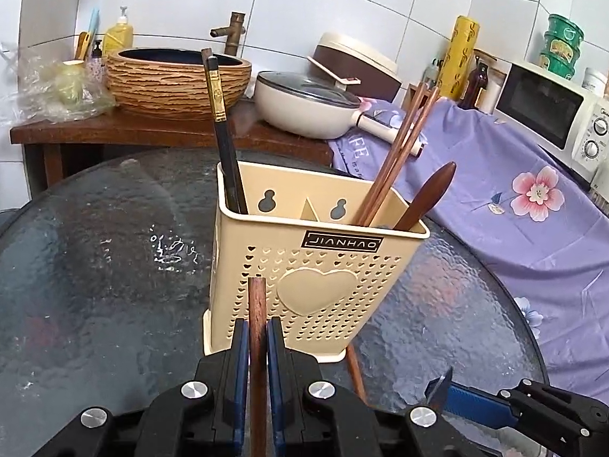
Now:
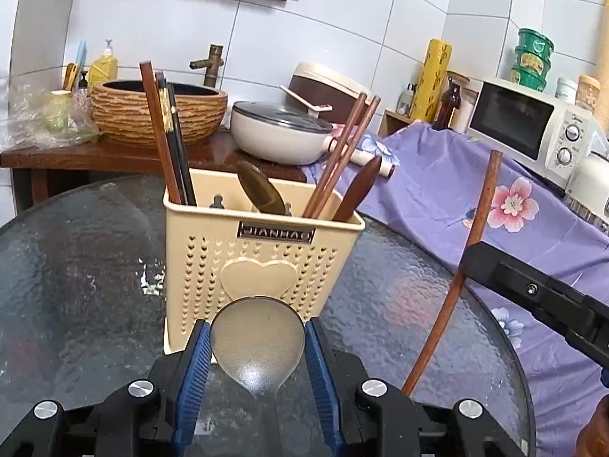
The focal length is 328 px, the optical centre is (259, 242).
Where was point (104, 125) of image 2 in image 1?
[121, 96]
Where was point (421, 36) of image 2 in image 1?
[448, 10]
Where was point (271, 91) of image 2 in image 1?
[296, 60]
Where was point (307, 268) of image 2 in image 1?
[367, 275]
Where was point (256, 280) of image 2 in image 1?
[315, 288]
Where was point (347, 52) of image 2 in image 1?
[372, 24]
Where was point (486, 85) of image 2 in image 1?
[514, 67]
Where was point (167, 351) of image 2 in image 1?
[210, 349]
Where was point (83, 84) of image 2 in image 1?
[97, 53]
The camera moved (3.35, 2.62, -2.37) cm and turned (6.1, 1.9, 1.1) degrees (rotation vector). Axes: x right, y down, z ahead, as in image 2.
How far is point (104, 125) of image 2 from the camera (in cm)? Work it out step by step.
Match in image 1: (121, 96)
Lens distortion: too large to triangulate
Estimated depth ≈ 72.6 cm
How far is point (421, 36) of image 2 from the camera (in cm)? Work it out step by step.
Match in image 1: (448, 10)
Lens distortion: too large to triangulate
Estimated depth ≈ 109.0 cm
